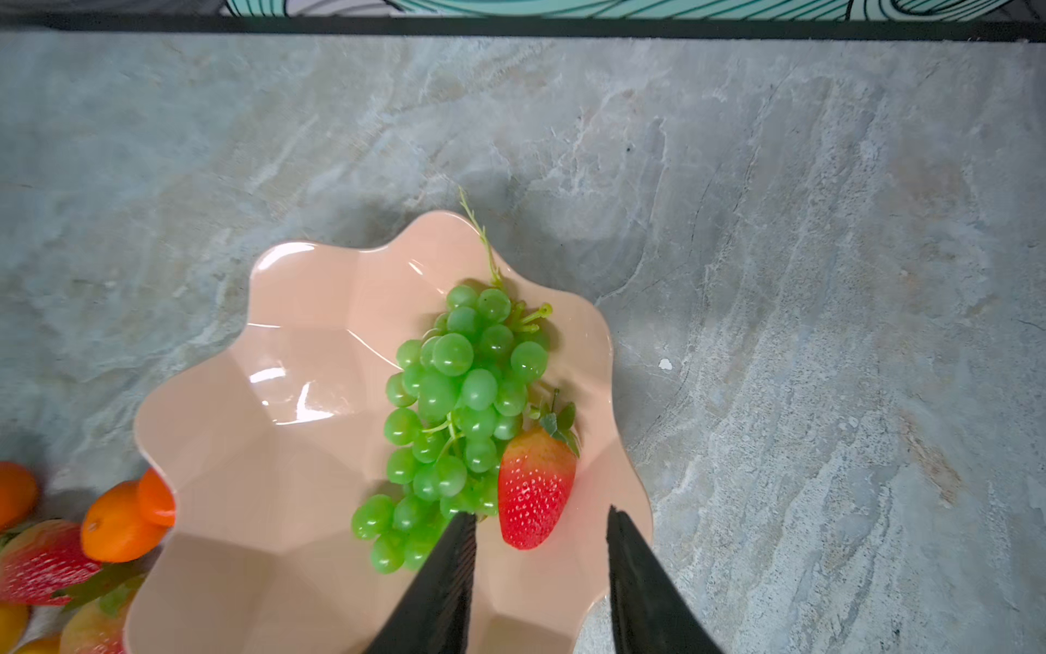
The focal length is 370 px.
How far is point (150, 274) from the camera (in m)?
0.272
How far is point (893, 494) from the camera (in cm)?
22.8
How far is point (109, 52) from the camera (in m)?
0.314
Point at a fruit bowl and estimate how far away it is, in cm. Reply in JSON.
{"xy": [263, 441], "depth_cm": 21.7}
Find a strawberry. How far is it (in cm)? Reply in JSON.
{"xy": [539, 461], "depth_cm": 18.3}
